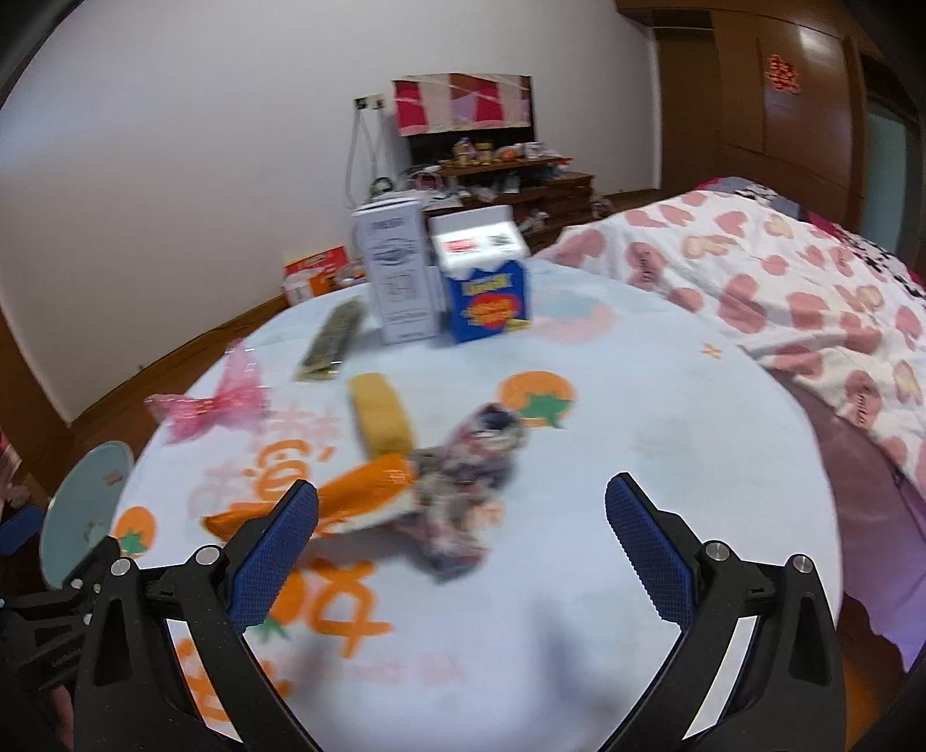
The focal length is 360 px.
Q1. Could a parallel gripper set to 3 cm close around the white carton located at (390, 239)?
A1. No

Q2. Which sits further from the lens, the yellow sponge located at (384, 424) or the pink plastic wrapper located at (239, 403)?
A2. The pink plastic wrapper, by depth.

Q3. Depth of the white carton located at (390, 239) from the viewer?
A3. The white carton located at (390, 239) sits about 27.6 cm away.

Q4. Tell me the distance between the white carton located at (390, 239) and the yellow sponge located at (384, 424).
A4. I'd say 15.4 cm.

